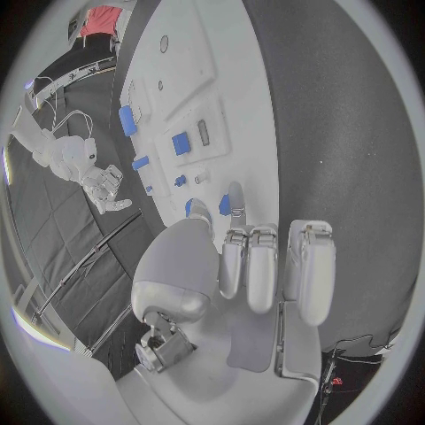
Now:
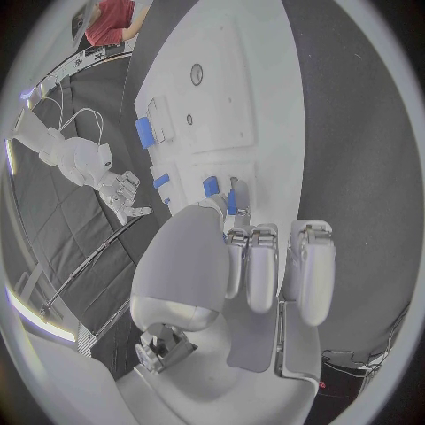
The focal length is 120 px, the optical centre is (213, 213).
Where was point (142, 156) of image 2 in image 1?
[128, 151]
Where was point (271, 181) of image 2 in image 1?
[237, 106]
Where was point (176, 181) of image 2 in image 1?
[155, 161]
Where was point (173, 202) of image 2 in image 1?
[156, 190]
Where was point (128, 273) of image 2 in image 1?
[121, 285]
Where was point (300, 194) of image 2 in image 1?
[270, 106]
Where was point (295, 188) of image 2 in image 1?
[263, 101]
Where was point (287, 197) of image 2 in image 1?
[257, 116]
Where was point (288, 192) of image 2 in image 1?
[257, 110]
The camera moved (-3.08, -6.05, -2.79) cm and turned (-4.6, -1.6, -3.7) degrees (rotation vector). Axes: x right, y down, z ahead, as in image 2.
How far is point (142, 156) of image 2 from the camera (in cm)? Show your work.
Match in image 1: (128, 151)
Lens distortion: too large to triangulate
Depth ~ 39.4 cm
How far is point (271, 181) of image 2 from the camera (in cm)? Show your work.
Match in image 1: (237, 106)
Lens distortion: too large to triangulate
Depth ~ 11.9 cm
